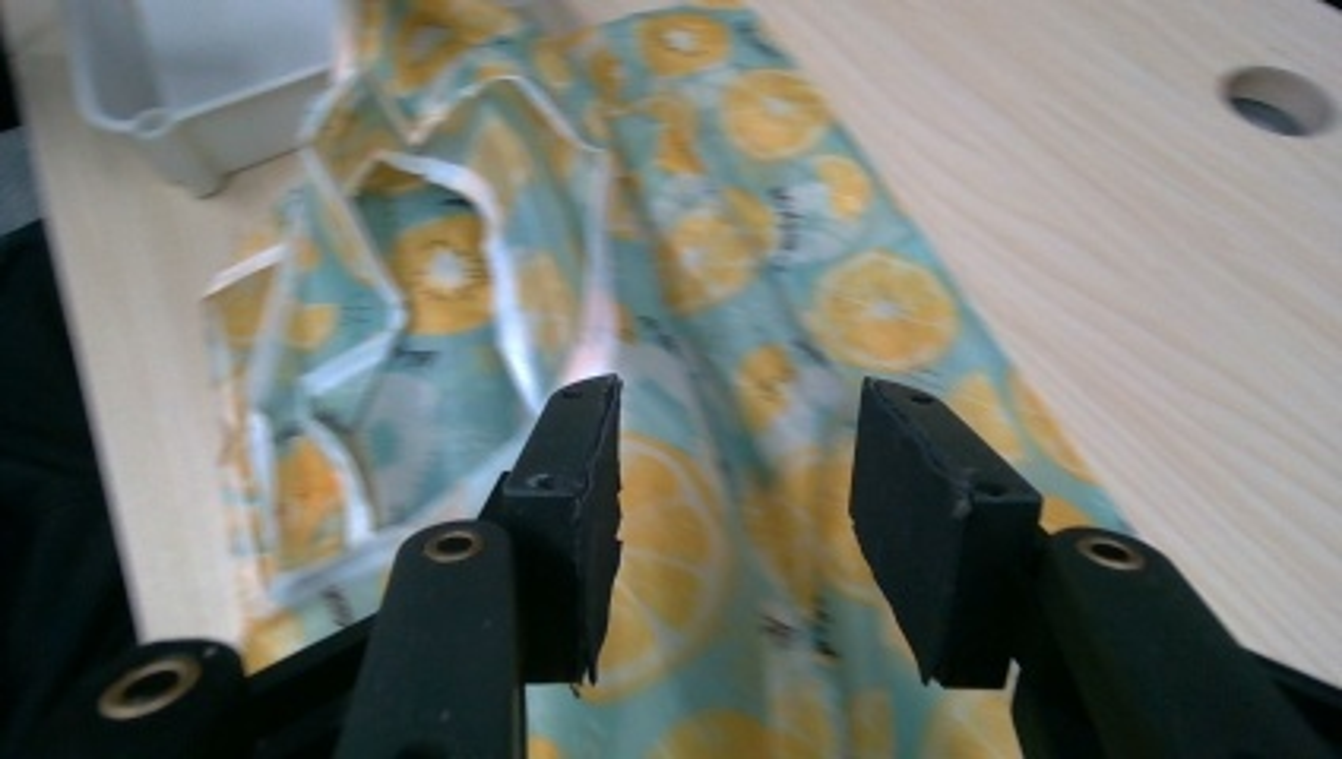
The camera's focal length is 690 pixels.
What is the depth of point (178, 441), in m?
0.25
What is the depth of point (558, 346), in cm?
20.3
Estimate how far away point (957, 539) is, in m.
0.07
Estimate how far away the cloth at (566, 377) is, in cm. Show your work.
Real size: about 29.5 cm
Edge pixels: (216, 377), (1020, 377)
Size in pixels = 1020 - 216 = 804 px
Depth = focal length * real size / size in pixels = 690 * 29.5 / 804 = 25.3 cm
